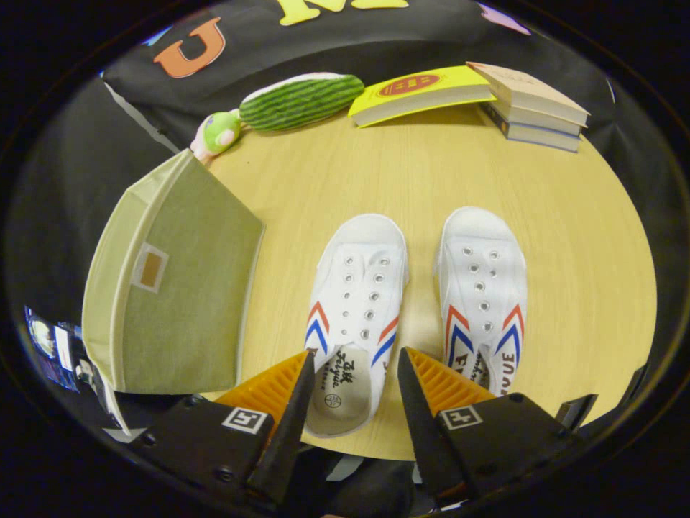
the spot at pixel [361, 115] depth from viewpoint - 35.9 cm
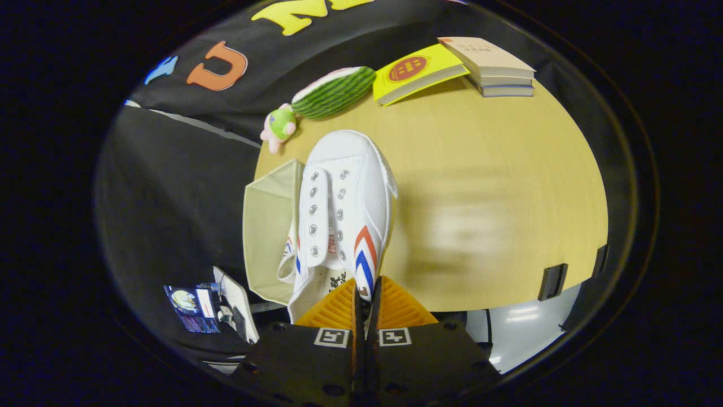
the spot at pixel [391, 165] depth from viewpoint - 39.2 cm
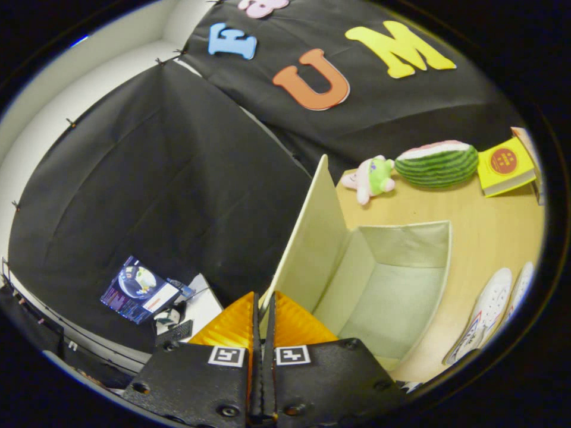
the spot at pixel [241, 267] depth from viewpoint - 109.3 cm
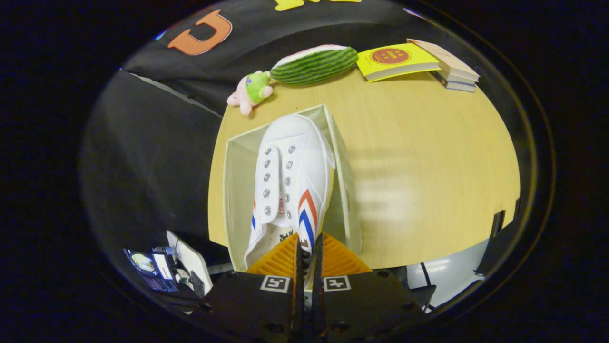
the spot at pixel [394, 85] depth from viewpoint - 34.4 cm
